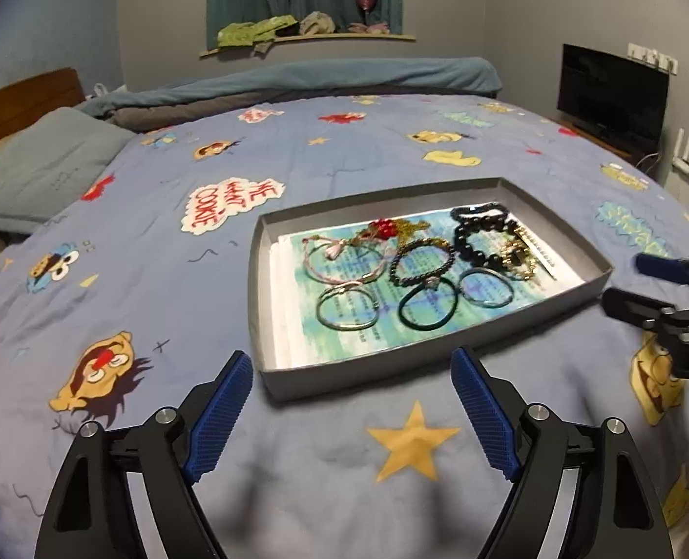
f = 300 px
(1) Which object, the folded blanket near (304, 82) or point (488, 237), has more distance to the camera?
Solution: The folded blanket near (304, 82)
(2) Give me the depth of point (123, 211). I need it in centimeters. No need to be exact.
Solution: Approx. 40 cm
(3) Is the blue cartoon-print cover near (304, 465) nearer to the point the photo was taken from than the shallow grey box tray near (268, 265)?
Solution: Yes
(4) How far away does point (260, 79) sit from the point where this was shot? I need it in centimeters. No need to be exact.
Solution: Approx. 92 cm
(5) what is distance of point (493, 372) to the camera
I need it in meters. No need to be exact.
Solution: Approx. 0.18 m
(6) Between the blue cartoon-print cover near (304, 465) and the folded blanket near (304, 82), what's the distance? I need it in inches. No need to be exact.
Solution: Approx. 47 in
